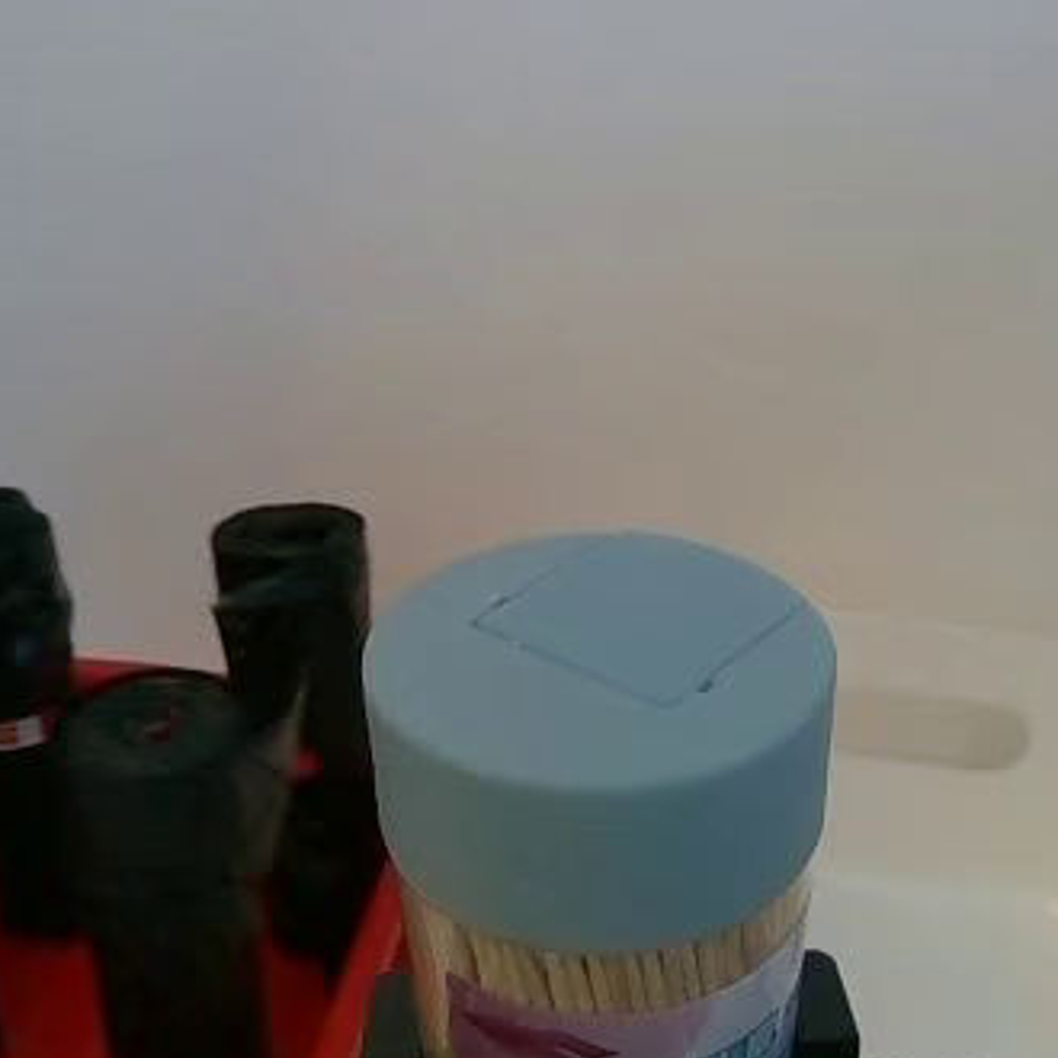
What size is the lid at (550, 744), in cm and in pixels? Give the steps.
Real size ≈ 4.2 cm
Endpoints: (376, 753), (828, 732)
Apparent size = √((828 - 376)² + (753 - 732)²) = 452 px
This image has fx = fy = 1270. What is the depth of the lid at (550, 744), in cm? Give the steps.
Distance from the camera = focal length × real size / apparent size = 1270 × 4.2 / 452 = 11.8 cm
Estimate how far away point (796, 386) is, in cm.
48.9
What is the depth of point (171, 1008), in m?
0.308
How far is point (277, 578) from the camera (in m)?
0.369
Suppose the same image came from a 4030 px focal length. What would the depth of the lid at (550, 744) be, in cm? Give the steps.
Distance from the camera = focal length × real size / apparent size = 4030 × 4.2 / 452 = 37.4 cm
